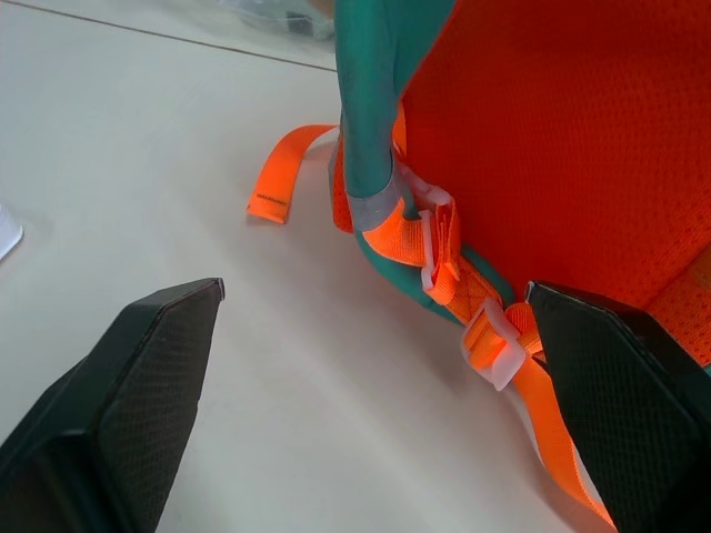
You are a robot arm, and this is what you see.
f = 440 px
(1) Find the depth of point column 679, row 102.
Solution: 9.9 cm.
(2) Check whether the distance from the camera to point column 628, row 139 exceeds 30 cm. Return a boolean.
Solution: False
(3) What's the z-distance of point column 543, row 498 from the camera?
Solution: 17.3 cm.
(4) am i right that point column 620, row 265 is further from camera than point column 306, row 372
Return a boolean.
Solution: False
